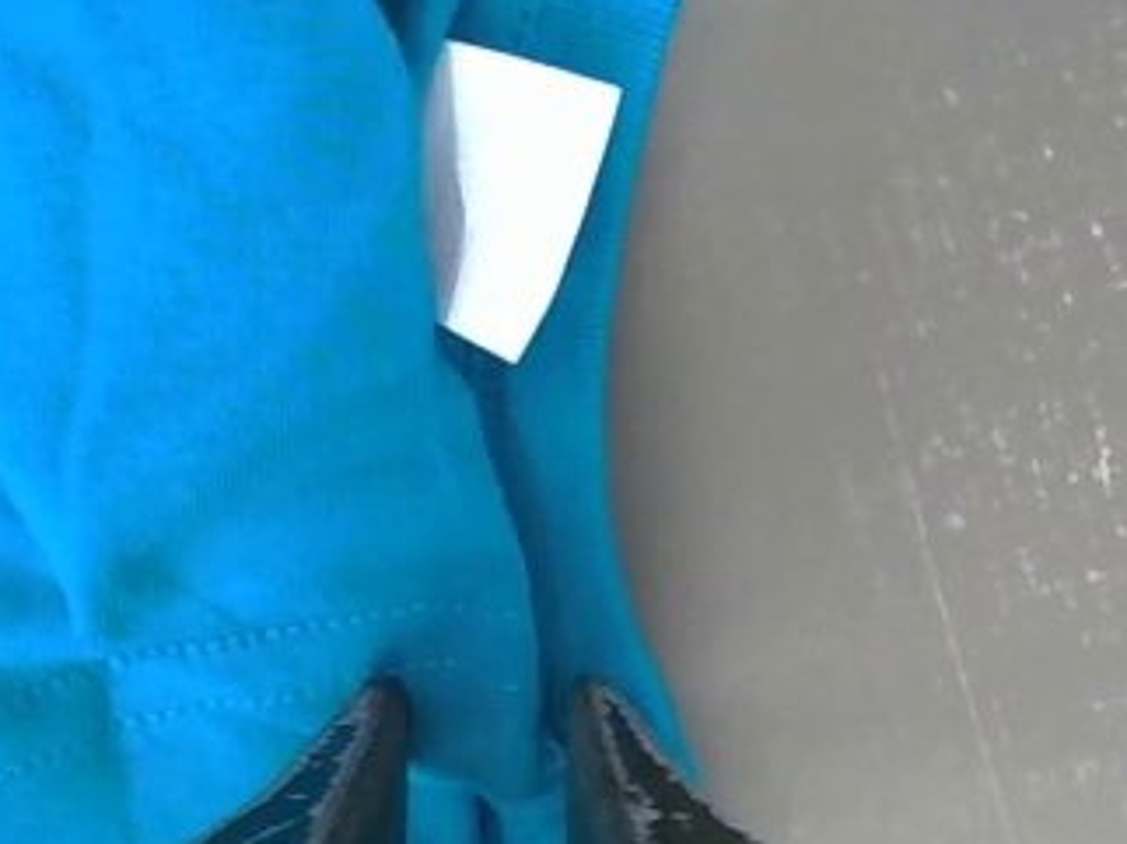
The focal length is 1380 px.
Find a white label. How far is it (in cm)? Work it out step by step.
Position in the image: (512, 127)
Edge pixels: (448, 328), (535, 66)
Size in pixels = sqrt((535 - 448)^2 + (328 - 66)^2) = 276 px
Real size ≈ 2.6 cm
Distance = focal length * real size / size in pixels = 1380 * 2.6 / 276 = 13.0 cm
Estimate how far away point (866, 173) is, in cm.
13.1
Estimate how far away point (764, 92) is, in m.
0.13
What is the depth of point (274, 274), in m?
0.13
